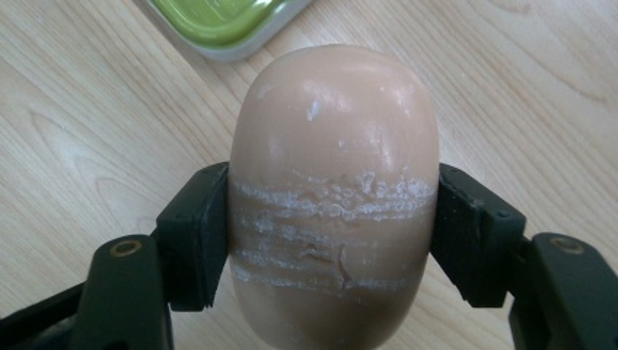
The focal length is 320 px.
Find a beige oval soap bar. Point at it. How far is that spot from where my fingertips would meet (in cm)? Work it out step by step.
Where the fingertips would meet: pixel (333, 199), depth ≈ 11.2 cm
Beige oval soap bar: pixel (333, 164), depth ≈ 7.5 cm
Forward = object depth − fingertip depth = 7.5 − 11.2 = -3.7 cm
Right of the fingertips ≈ -0.3 cm
Down from the fingertips ≈ -1.1 cm
Distance = √(forward² + right² + down²) = √((-3.7)² + (-0.3)² + (-1.1)²) = 3.9 cm
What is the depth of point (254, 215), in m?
0.082
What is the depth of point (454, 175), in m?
0.091
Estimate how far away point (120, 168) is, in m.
0.165
